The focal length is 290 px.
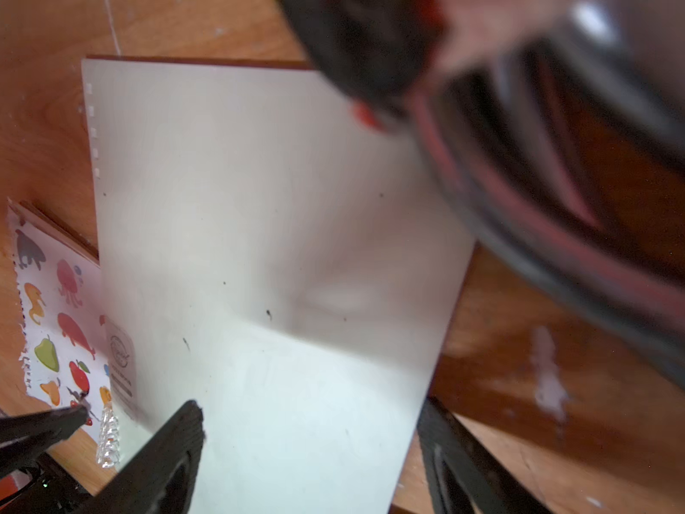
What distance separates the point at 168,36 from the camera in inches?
4.15

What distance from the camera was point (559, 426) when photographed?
0.304 ft

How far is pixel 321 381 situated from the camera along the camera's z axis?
0.123 m

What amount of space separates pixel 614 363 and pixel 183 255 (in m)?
0.156

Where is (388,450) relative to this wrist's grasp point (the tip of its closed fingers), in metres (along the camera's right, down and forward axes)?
(0.028, 0.024, 0.024)

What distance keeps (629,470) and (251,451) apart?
0.150m

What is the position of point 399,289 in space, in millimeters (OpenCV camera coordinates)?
(18, 10, 100)

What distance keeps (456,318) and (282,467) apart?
0.118m

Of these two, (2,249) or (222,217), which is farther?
(2,249)

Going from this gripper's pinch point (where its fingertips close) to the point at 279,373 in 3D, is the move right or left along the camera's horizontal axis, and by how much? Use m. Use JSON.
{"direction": "left", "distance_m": 0.019}

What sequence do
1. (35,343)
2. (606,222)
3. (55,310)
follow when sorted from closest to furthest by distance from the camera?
(606,222) < (55,310) < (35,343)

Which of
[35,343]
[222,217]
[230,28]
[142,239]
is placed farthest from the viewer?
[35,343]

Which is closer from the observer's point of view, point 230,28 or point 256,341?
point 230,28

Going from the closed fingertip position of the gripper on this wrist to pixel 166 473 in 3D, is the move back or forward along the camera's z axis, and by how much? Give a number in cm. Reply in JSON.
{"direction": "back", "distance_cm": 2.7}

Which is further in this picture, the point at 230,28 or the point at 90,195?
the point at 90,195

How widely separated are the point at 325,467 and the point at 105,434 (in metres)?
0.227

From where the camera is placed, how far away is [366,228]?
0.322 feet

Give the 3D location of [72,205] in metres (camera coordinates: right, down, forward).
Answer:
(-0.175, -0.031, 0.167)

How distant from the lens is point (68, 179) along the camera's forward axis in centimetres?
16.1

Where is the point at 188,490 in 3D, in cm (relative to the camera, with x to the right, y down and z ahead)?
(-4.6, 6.4, 8.1)

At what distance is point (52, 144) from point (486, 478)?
25.7cm

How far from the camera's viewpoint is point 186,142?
0.113 m

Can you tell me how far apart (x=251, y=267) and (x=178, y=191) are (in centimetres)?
4.7

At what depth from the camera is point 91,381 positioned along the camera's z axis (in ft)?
0.709

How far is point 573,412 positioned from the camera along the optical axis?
90 millimetres

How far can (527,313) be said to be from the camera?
0.087m

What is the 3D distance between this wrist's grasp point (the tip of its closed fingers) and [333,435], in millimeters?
42
